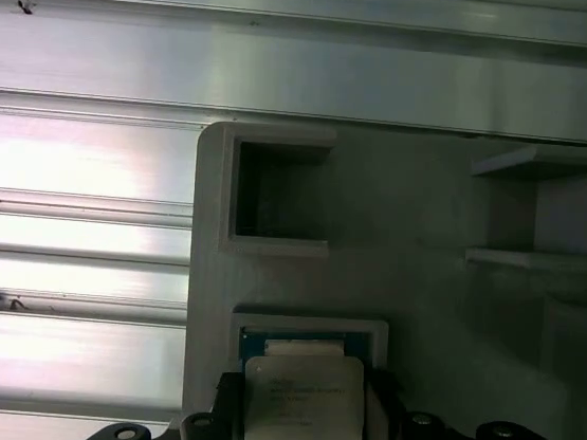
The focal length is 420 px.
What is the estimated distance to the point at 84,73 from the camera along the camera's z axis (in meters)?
0.163

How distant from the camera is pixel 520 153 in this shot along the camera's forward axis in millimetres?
136

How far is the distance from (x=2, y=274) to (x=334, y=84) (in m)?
0.153

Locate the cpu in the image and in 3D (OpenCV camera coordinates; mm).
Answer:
(304, 400), at (4, 64, 147)

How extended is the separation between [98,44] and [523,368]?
0.212 m

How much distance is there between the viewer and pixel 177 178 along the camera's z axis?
0.165m

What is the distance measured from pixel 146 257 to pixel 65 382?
2.37 inches

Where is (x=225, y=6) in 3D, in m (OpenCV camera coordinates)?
(-0.027, -0.085, 0.167)

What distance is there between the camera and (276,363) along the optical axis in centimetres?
14.7

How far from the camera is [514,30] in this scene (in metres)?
0.173

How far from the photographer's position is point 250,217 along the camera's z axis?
0.148m

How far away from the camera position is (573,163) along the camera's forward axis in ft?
0.431

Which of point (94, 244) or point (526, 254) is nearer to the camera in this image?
point (526, 254)

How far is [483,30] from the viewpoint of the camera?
17.3 centimetres

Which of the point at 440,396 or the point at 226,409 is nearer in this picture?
the point at 226,409

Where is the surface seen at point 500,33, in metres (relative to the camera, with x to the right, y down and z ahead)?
(0.084, -0.076, 0.173)

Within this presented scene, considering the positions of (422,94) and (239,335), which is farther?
(422,94)

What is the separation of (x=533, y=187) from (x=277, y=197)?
100mm
